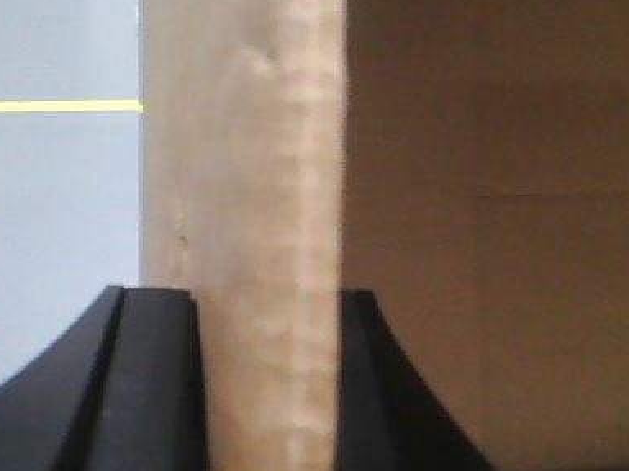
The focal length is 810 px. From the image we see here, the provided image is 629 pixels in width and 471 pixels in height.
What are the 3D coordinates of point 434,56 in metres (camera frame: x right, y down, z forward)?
(0.048, -0.072, 0.327)

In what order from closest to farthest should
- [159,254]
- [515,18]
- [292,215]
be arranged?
1. [292,215]
2. [159,254]
3. [515,18]

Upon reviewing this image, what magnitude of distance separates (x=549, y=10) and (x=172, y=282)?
10.07 inches

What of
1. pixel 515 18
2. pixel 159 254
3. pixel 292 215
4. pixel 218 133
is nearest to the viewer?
pixel 292 215

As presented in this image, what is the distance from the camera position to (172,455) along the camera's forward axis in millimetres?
83

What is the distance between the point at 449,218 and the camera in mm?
334

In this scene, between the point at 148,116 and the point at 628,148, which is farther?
the point at 628,148

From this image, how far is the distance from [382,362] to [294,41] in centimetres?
3.9

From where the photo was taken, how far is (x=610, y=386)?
0.366m

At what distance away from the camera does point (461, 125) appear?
33.3cm

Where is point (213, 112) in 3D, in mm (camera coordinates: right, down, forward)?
(-14, -17, 111)

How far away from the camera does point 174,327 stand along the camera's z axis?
10.5 centimetres

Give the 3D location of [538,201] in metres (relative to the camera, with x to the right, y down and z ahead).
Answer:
(0.093, -0.015, 0.354)

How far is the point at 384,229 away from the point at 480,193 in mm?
46

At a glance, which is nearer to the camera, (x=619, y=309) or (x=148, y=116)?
(x=148, y=116)

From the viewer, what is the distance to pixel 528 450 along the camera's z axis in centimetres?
35.4

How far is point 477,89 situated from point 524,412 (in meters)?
0.135

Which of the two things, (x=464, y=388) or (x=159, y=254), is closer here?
(x=159, y=254)

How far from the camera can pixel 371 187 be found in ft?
1.061

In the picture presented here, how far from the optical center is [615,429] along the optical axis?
367 millimetres

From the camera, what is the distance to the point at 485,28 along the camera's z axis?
1.097ft

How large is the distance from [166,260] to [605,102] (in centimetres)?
26.1

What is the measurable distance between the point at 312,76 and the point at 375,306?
0.129ft
